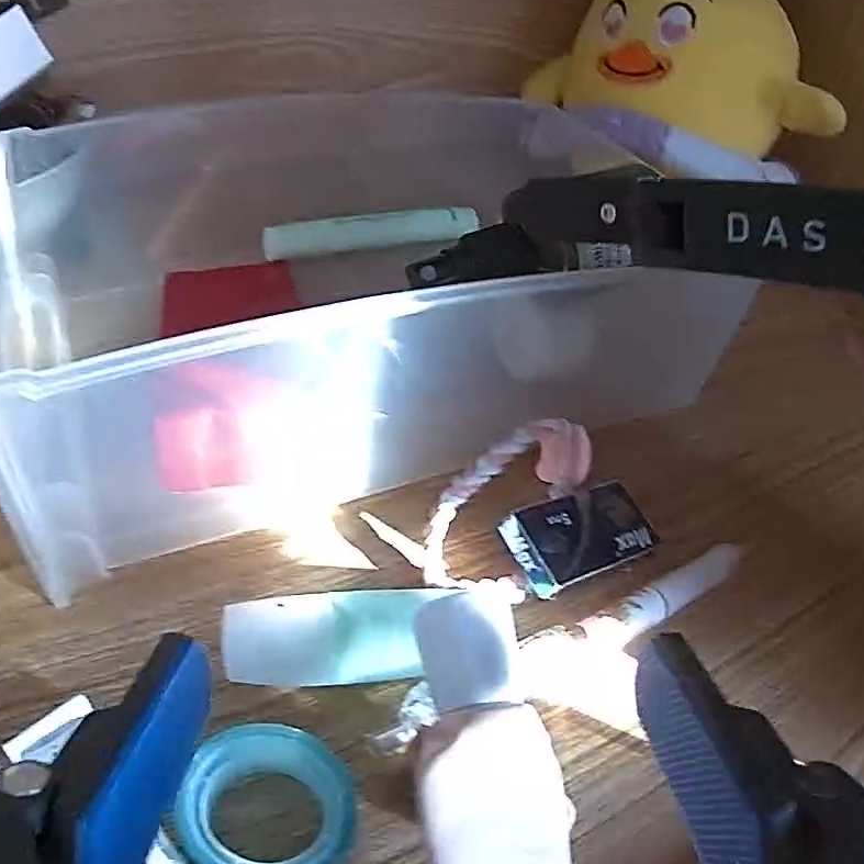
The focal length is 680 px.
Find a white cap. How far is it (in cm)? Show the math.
Pixel: (468, 651)
Edge pixels: (459, 592), (475, 706)
Size in pixels = sqrt((475 - 459)^2 + (706 - 592)^2) = 115 px
True size: about 2.3 cm
Distance = focal length * true size / size in pixels = 680 * 2.3 / 115 = 13.6 cm
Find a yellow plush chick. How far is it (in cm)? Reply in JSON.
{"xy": [682, 57], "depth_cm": 29.7}
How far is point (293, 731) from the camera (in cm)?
13.8
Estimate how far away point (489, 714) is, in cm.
12.3
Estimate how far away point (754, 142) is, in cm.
31.3
